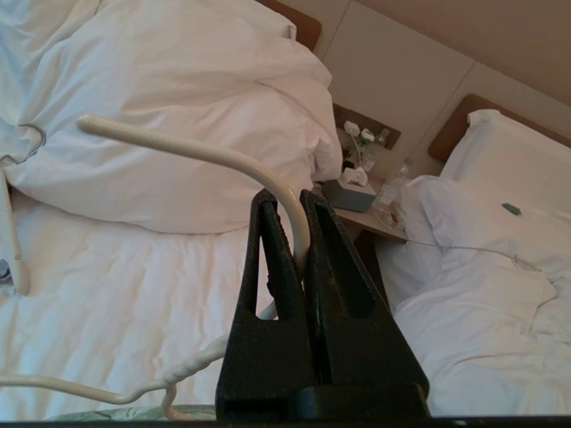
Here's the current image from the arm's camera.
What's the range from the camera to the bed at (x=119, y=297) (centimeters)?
roughly 66cm

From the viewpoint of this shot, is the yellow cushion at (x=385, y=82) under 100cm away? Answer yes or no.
not found

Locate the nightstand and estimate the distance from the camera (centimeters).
(x=383, y=227), 145cm

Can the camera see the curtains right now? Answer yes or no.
no

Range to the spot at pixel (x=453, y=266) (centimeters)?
roughly 116cm

